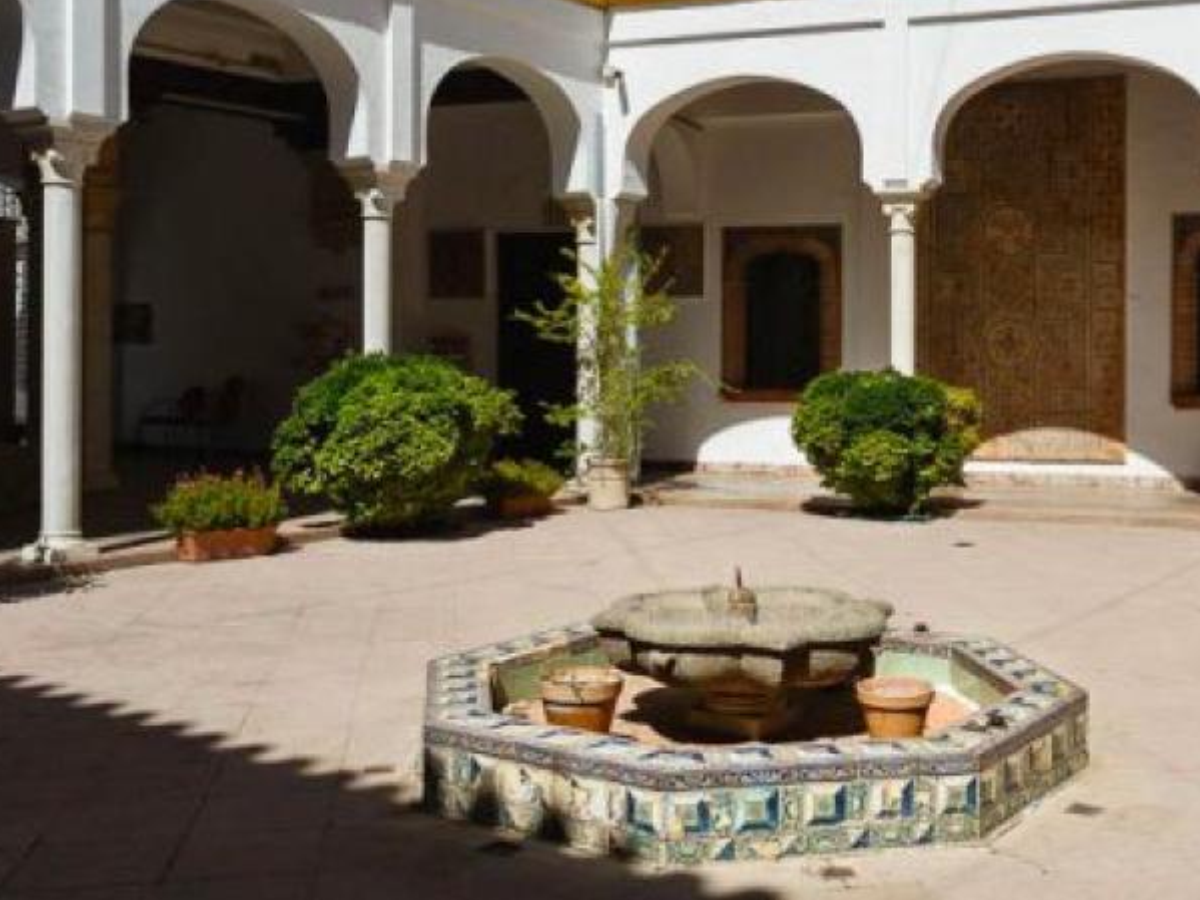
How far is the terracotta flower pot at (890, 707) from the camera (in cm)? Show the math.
Opposite edges: (856, 697), (934, 697)
True size ≈ 28.4 cm
Size in pixels = 934 - 856 = 78 px
Focal length ≈ 1530 px
Depth = focal length × true size / size in pixels = 1530 × 28.4 / 78 = 557.1 cm
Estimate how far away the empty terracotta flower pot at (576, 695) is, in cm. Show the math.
Opposite edges: (540, 699), (620, 699)
True size ≈ 29.0 cm
Size in pixels = 620 - 540 = 80 px
Depth = focal length × true size / size in pixels = 1530 × 29.0 / 80 = 554.6 cm
